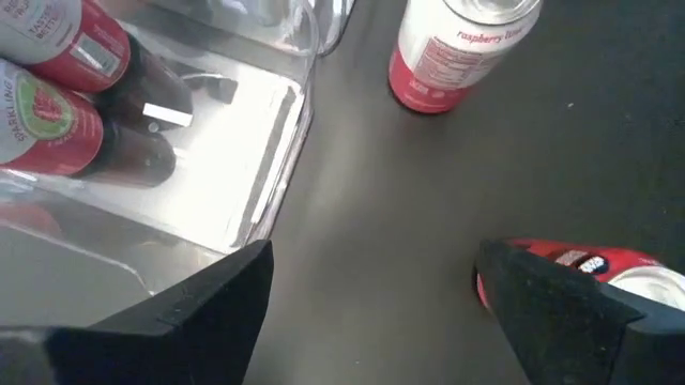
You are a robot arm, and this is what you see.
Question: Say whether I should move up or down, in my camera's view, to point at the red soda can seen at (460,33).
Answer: Up.

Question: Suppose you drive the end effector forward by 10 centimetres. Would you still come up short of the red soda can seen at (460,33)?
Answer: No.

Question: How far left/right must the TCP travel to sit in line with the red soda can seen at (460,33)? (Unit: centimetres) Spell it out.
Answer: Four centimetres right.

